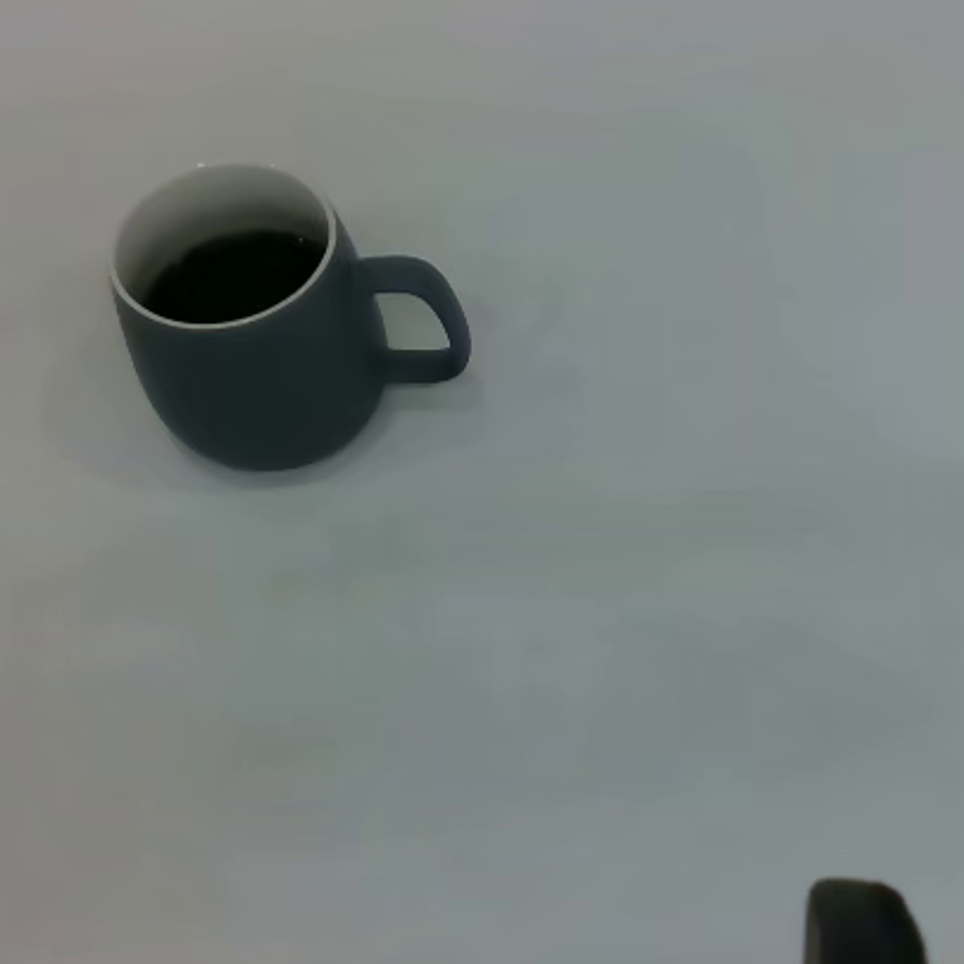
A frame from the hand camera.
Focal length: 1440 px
the handle seen at (x=389, y=274) z distance from camera: 57 cm.
range the handle seen at (x=389, y=274) to the cup seen at (x=267, y=391): 7 cm.
the cup seen at (x=267, y=391) physical width: 10 cm.
the coffee seen at (x=234, y=274) depth value: 59 cm.
